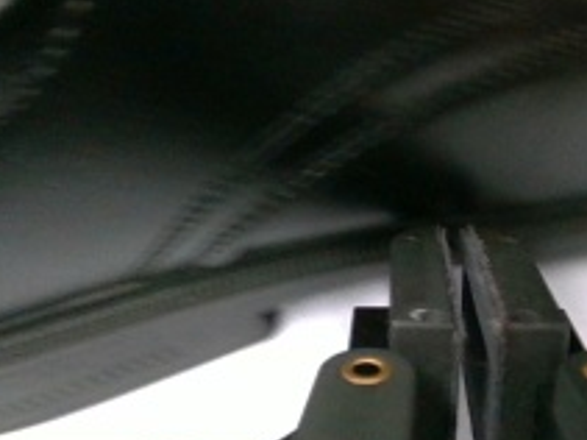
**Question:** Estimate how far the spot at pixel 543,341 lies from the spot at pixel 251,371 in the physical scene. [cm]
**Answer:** 7.5 centimeters

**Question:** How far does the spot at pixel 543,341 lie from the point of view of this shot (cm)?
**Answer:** 6.7 centimeters

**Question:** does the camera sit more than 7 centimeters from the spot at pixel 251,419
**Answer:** Yes

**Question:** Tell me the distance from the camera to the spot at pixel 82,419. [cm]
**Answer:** 13.3 centimeters

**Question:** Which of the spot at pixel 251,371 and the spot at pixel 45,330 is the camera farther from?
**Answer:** The spot at pixel 251,371

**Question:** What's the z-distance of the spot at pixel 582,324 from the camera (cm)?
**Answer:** 11.6 centimeters

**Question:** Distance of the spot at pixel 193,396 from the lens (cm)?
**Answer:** 13.0 centimeters

